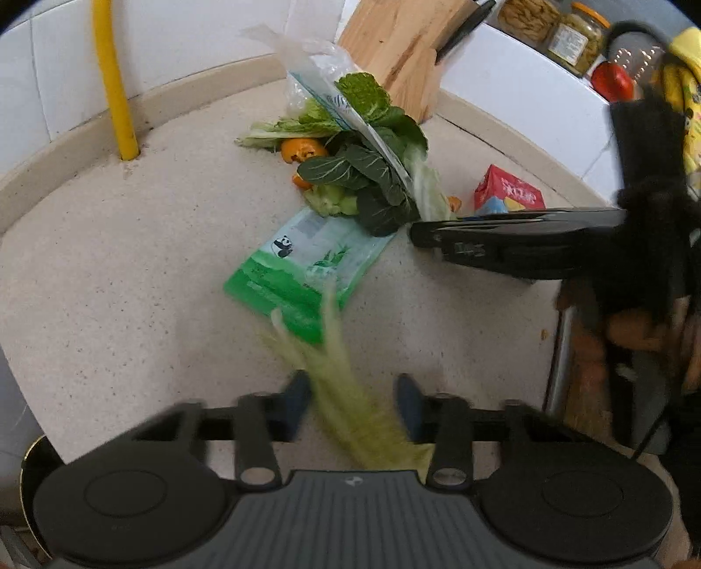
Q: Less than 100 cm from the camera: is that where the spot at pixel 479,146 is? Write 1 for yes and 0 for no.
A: 1
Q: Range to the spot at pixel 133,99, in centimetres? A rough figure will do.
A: 22
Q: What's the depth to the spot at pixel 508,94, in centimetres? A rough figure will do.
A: 36
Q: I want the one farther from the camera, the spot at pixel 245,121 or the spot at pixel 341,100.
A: spot at pixel 245,121
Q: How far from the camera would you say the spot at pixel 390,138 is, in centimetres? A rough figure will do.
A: 24
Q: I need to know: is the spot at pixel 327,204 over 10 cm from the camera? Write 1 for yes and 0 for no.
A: 1
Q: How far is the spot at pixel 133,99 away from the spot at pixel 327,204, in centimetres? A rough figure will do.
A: 24
